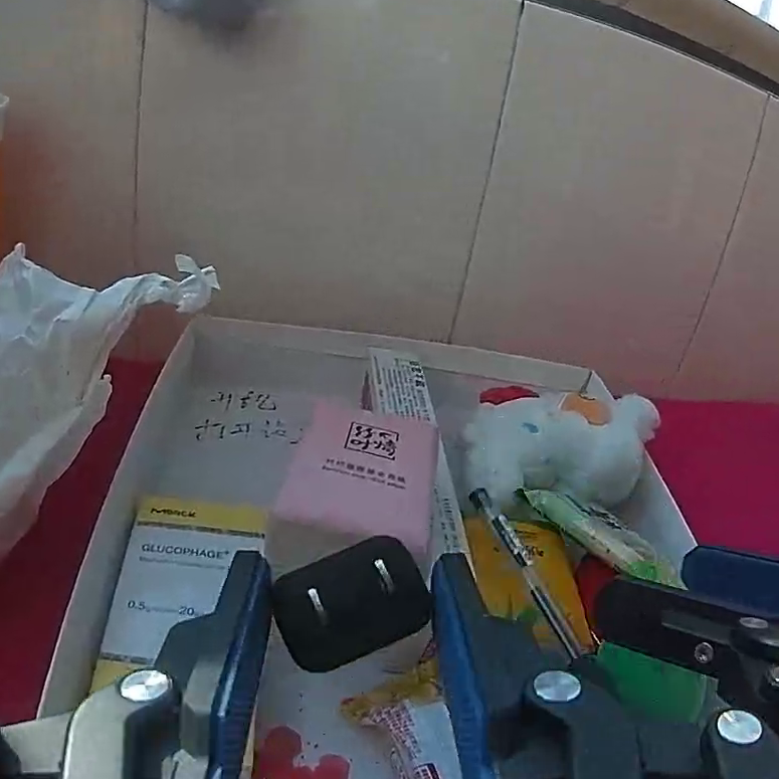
Can the hand, opened 0.56 inches, get around the black plug adapter?
A: No B: Yes
A: No
